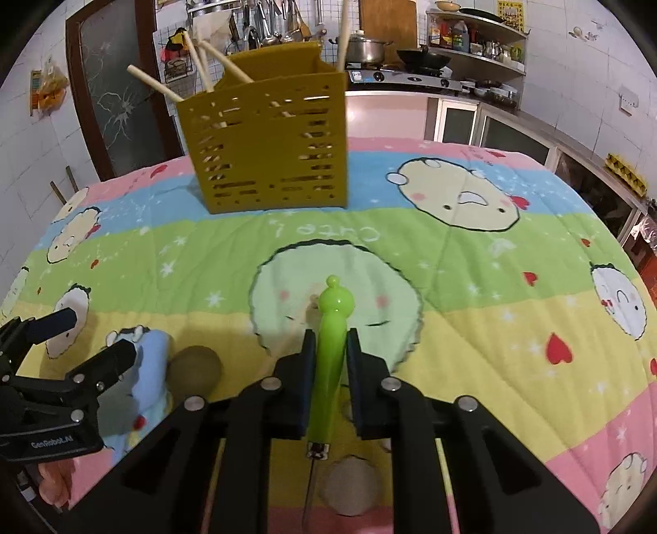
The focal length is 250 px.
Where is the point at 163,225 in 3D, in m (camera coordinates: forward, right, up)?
(0.238, -0.187, 0.050)

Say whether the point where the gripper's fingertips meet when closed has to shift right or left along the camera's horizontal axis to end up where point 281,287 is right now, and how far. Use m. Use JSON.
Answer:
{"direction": "left", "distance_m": 0.034}

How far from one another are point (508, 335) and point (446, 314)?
49mm

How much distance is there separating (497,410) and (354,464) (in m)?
0.085

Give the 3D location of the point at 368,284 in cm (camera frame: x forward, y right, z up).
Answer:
(17.2, 2.7, -1.0)

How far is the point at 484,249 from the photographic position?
0.184 meters

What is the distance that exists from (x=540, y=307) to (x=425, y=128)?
1.352 m

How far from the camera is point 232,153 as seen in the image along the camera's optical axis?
0.665ft

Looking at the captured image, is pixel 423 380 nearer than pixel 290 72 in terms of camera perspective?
Yes

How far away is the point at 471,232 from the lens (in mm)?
199

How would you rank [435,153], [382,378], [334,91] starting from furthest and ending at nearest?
[435,153] > [334,91] > [382,378]

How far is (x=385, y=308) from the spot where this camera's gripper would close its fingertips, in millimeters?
47

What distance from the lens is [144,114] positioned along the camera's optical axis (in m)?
0.992

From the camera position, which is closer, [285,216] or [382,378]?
[382,378]

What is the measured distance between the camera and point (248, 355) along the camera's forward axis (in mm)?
140

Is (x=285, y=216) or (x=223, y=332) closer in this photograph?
(x=223, y=332)

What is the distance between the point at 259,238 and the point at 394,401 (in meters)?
0.176

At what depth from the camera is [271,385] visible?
0.073 m

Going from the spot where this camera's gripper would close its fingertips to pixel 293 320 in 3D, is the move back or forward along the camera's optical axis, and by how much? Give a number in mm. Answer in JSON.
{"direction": "forward", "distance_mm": 26}

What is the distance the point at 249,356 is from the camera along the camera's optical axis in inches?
5.49

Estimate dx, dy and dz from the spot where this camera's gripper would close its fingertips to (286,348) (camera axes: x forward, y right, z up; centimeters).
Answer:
(1.4, -2.6, -1.0)

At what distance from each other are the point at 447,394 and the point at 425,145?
0.340m

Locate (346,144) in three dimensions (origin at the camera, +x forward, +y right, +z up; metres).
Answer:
(0.198, 0.015, 0.107)

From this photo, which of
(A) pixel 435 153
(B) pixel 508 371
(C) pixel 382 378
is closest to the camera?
(C) pixel 382 378

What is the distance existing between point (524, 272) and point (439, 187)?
0.133 m

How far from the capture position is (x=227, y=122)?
178 mm

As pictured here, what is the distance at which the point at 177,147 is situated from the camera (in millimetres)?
1237
